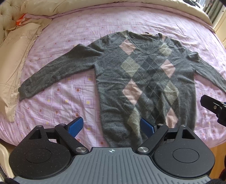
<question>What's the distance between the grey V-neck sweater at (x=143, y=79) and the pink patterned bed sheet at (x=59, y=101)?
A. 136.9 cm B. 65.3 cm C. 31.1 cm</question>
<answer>C.</answer>
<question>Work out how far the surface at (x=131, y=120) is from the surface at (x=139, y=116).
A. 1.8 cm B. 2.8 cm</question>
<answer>B.</answer>
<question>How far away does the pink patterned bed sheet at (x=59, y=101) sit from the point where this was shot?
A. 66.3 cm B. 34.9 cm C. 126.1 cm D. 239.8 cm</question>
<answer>B.</answer>
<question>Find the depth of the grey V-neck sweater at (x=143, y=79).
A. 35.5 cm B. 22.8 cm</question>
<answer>A.</answer>
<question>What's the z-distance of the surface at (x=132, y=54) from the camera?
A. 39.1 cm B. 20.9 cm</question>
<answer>A.</answer>
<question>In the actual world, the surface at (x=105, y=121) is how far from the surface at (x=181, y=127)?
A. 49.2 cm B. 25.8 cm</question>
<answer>B.</answer>
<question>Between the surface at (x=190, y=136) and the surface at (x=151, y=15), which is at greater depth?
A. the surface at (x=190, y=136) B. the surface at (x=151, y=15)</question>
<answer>B.</answer>
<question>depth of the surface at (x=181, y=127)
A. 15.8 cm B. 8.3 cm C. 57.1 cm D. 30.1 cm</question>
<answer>B.</answer>
